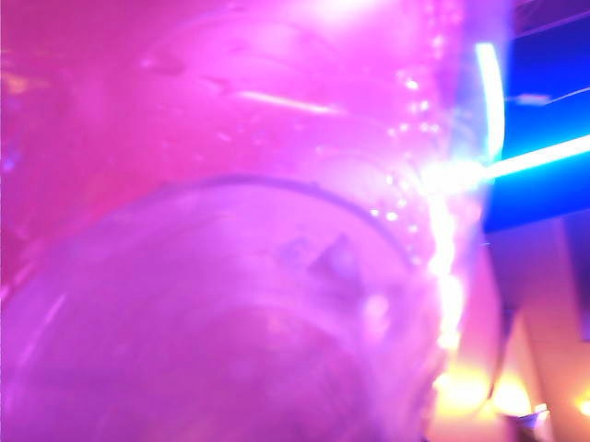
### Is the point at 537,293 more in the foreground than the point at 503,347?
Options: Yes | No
No

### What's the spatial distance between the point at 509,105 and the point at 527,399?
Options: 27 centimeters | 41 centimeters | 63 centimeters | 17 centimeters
63 centimeters

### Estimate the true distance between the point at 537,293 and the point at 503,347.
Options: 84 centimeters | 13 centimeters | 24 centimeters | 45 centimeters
45 centimeters

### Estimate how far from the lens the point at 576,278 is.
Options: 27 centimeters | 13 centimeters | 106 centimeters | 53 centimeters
106 centimeters

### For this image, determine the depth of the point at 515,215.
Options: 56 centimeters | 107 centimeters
107 centimeters

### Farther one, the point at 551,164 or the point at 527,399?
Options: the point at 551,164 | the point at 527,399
the point at 551,164

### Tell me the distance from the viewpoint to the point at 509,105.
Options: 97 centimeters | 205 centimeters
97 centimeters

